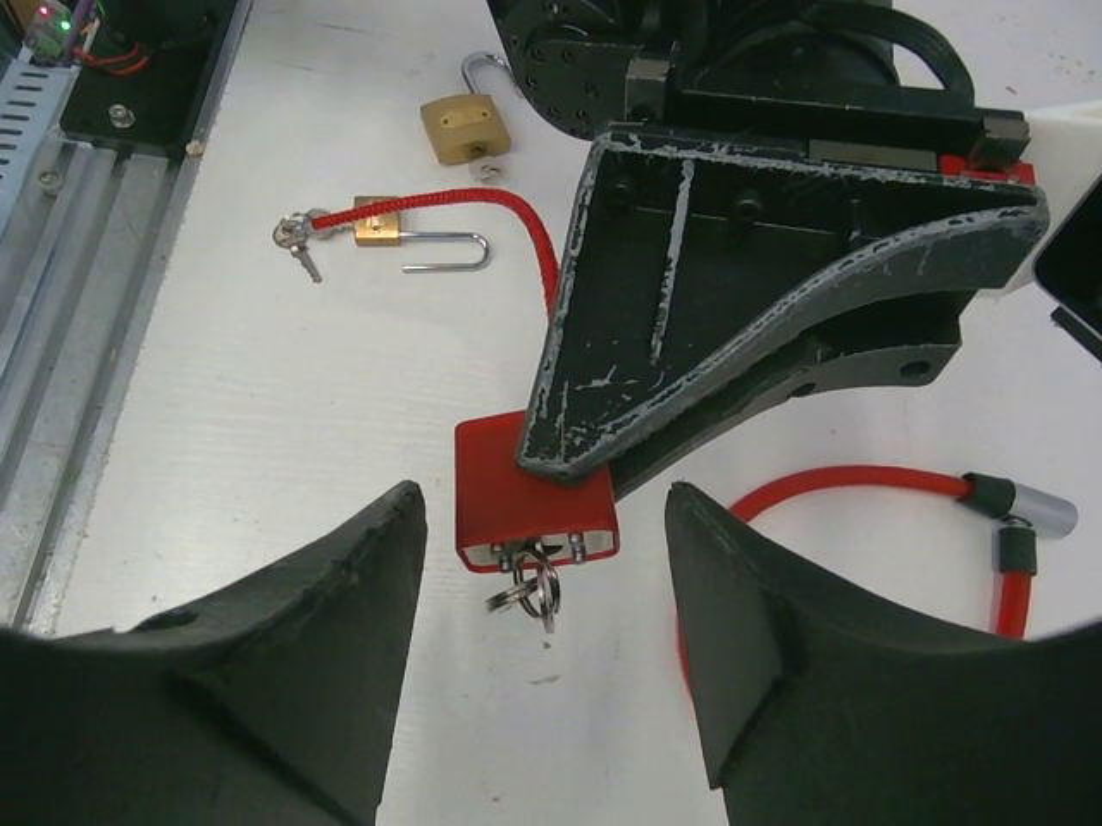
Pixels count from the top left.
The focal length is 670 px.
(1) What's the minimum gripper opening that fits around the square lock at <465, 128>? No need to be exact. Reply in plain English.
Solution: Something like 47mm.
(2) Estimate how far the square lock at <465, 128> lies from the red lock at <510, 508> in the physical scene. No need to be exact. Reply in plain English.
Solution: I'd say 347mm.
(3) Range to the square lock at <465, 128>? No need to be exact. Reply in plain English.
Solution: Roughly 418mm from the viewpoint.
